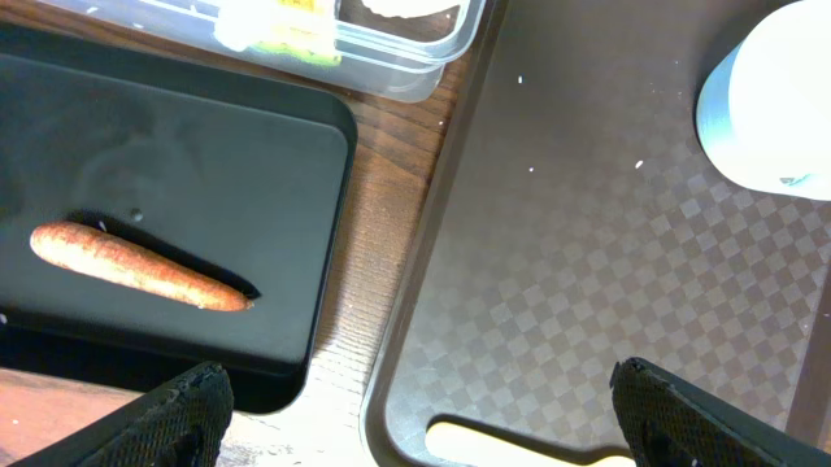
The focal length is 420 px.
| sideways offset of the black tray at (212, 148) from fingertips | Left by 13.5 cm |
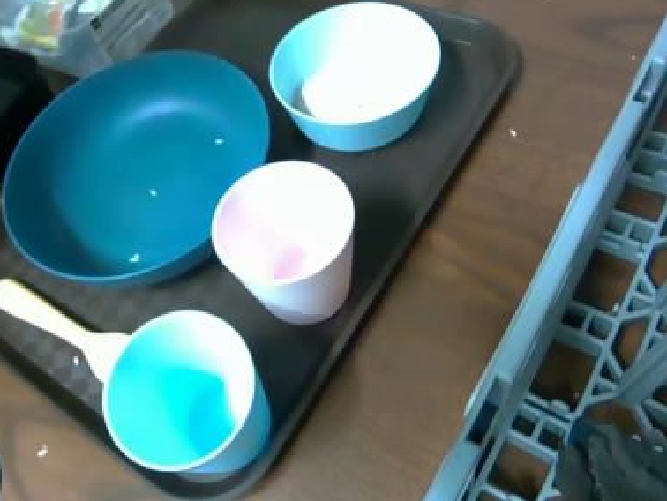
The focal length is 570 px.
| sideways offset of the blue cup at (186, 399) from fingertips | Left by 4.9 cm |
